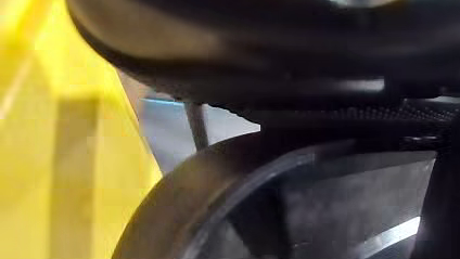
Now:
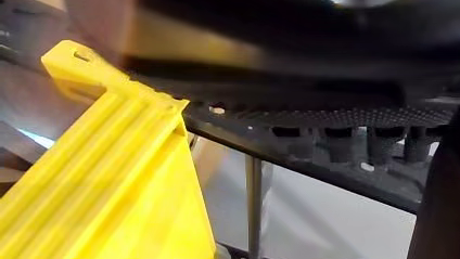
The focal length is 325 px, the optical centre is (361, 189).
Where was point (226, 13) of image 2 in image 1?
on the gripper
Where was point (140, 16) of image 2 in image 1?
on the gripper
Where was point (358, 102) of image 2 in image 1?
on the gripper
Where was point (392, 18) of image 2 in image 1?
on the gripper
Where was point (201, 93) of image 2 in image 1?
on the gripper
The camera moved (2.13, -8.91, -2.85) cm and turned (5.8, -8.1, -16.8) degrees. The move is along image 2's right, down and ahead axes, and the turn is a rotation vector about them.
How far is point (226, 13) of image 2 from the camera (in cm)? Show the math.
Match in image 1: it moves with the camera, so can't triangulate
Estimated depth ~ 4.4 cm
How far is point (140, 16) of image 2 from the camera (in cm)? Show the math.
Match in image 1: it moves with the camera, so can't triangulate
Estimated depth ~ 4.6 cm
